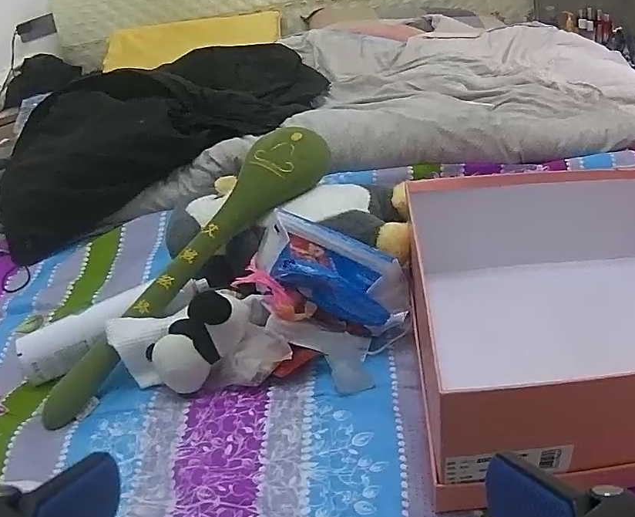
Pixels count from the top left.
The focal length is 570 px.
Q1. Which object lies further away from the lens, point [341, 264] or point [193, 137]?
A1. Point [193, 137].

Q2. Which object lies further away from the lens, point [436, 167] or point [564, 83]?
A2. Point [564, 83].

Q3. Which object lies further away from the lens, point [90, 36] or point [367, 388]?
A3. Point [90, 36].

Q4. From the viewpoint of this shot, is point [277, 228] under 1 meter away?
A4. Yes.

Q5. Estimate the true distance between point [90, 36] and point [193, 137]. [m]
A5. Around 1.471 meters.

Q6. How far is point [341, 264] from point [367, 388] in m?
A6. Around 0.126 meters.

